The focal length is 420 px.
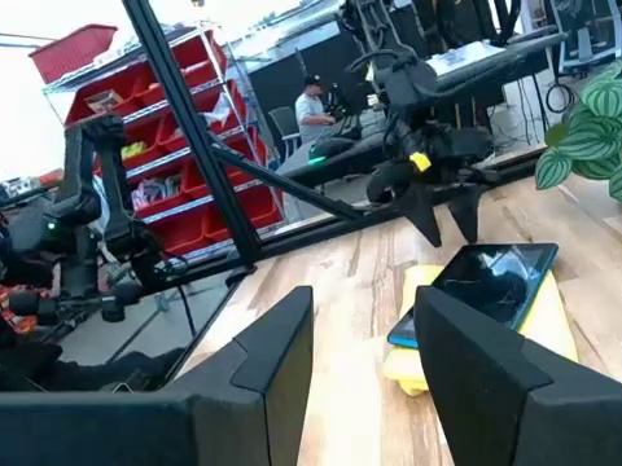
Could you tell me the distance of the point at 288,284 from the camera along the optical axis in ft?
2.201

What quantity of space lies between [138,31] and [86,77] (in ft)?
8.947

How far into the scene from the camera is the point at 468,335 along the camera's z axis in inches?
2.96

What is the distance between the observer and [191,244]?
348.1 centimetres

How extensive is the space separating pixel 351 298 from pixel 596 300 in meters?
0.274

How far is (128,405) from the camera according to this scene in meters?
0.035

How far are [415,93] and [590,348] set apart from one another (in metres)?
0.320

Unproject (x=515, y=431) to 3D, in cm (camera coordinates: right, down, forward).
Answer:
(3.0, 2.9, 6.1)

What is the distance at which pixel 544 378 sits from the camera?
0.059 meters

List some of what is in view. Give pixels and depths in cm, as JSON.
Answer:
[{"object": "tablet", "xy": [486, 288], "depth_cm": 41.2}]

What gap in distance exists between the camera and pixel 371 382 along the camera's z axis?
37.9 cm

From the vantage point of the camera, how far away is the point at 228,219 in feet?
2.690

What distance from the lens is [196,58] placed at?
9.988ft

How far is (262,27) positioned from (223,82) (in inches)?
34.70

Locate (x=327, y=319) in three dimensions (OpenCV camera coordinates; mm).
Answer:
(20, 106, 520)

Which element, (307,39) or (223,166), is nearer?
(223,166)

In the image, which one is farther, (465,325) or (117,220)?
(117,220)

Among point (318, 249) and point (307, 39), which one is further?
point (307, 39)
